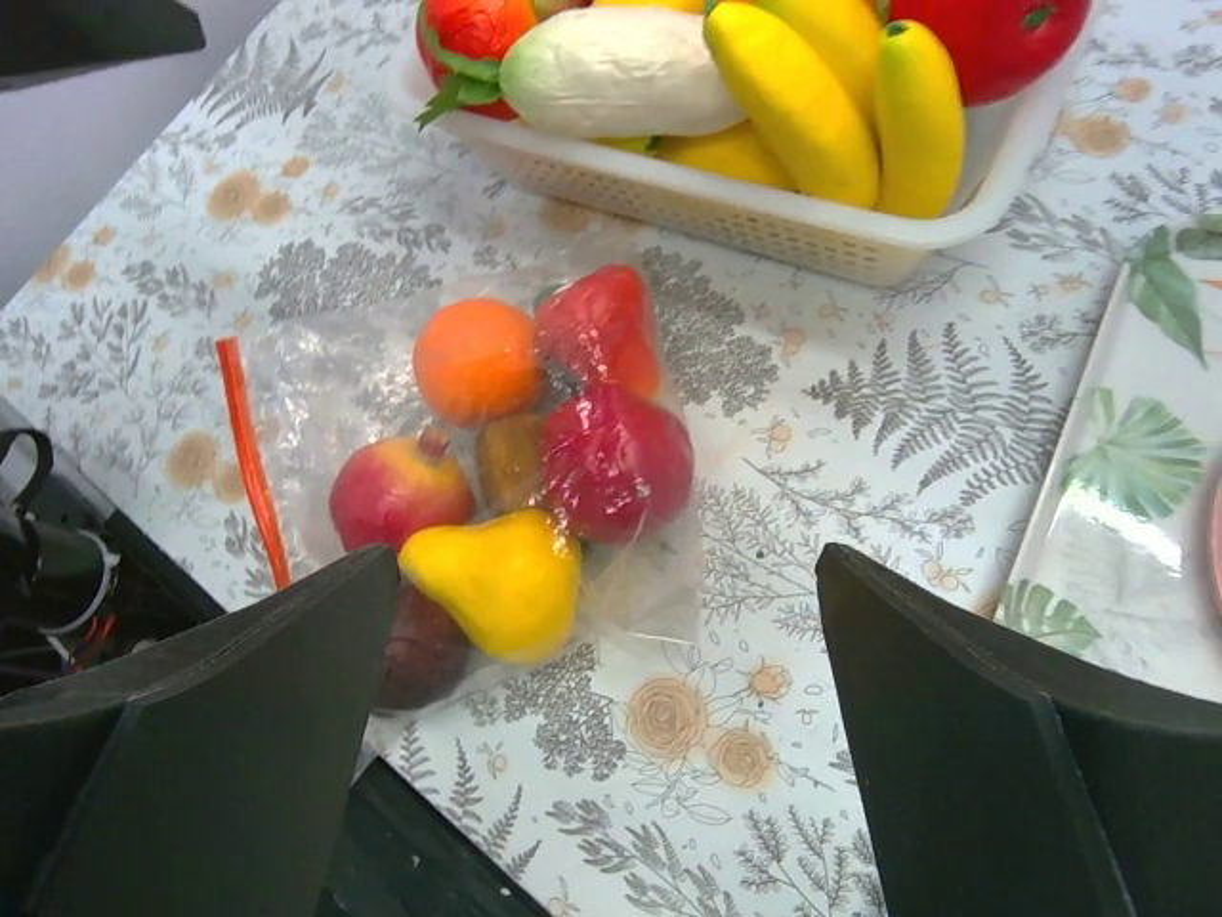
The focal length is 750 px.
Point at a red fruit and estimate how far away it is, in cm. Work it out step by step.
Location: (617, 449)
Endpoints: (618, 386), (618, 541)
Apparent size = 541 - 386 = 155 px
True size ≈ 7.2 cm
Depth = focal length · true size / apparent size = 750 · 7.2 / 155 = 34.8 cm
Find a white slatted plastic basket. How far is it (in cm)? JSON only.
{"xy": [850, 234], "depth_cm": 33.5}
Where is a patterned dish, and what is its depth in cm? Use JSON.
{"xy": [1114, 581], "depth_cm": 34.9}
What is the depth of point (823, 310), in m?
0.435
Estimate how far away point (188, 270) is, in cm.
56.5
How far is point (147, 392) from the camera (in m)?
0.533
